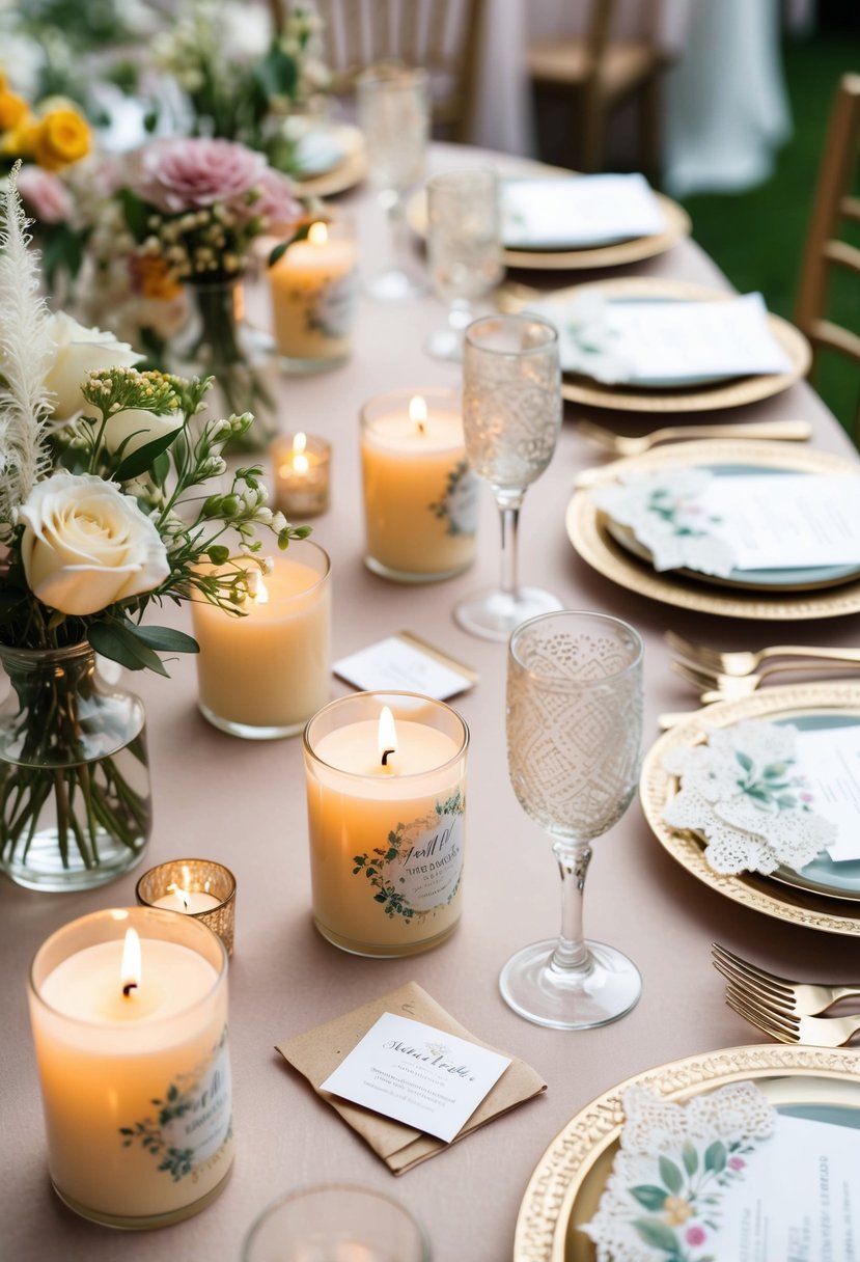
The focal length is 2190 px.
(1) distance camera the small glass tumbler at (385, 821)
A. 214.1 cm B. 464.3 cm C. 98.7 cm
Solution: C.
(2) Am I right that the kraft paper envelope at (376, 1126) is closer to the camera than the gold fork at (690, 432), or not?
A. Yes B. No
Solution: A.
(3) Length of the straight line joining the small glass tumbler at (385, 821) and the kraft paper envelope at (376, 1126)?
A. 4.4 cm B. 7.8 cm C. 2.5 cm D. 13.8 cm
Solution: D.
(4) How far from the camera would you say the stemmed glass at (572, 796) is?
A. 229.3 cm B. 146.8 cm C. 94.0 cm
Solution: C.
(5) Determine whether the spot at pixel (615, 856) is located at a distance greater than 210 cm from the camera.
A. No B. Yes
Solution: A.
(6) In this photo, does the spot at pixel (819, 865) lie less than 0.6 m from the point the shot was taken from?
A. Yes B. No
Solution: B.
